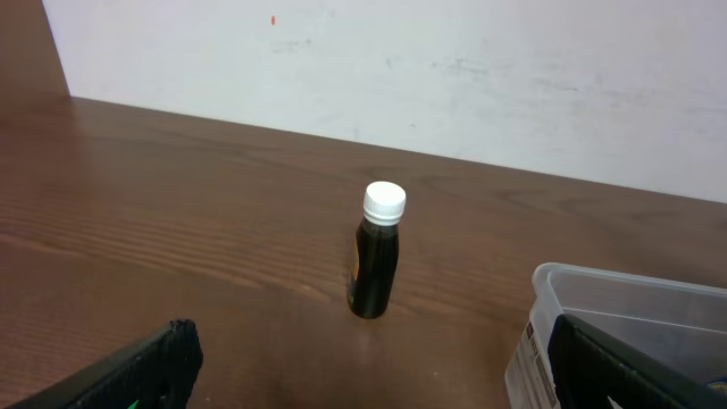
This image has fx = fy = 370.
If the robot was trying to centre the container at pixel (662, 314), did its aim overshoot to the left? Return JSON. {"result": "yes"}
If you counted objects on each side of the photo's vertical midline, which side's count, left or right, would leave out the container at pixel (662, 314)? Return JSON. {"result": "left"}
